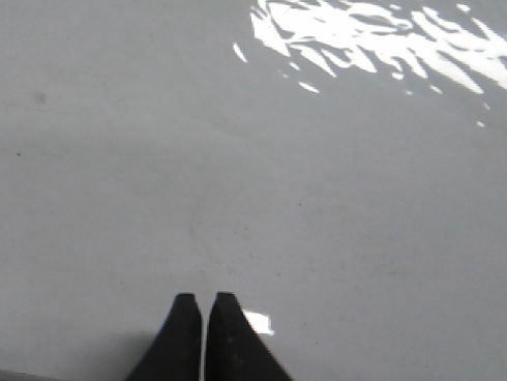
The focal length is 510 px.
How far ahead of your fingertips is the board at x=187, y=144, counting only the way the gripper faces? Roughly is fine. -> 0.06 m
